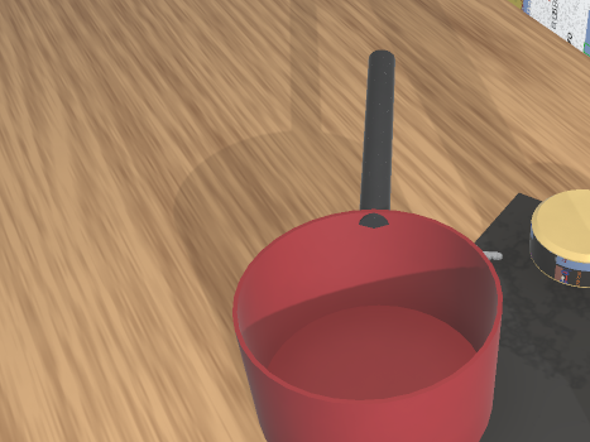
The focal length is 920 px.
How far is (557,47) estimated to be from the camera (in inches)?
37.68

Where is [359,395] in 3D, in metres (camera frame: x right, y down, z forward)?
(0.044, 0.121, 0.633)

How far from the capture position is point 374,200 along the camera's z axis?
25.48 inches

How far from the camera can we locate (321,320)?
2.269 ft

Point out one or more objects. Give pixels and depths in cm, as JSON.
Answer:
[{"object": "can", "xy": [585, 238], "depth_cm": 68.3}, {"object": "pot", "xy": [370, 334], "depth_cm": 67.5}]

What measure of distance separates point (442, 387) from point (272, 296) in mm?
165

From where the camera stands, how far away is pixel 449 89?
918mm

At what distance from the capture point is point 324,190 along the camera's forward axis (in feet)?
2.678

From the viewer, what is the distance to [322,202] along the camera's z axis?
80.3 centimetres

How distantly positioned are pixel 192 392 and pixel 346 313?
0.127 meters

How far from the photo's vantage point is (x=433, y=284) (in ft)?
2.167

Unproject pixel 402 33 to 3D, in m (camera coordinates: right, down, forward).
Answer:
(0.118, -0.206, 1.009)

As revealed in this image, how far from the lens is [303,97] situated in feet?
3.055
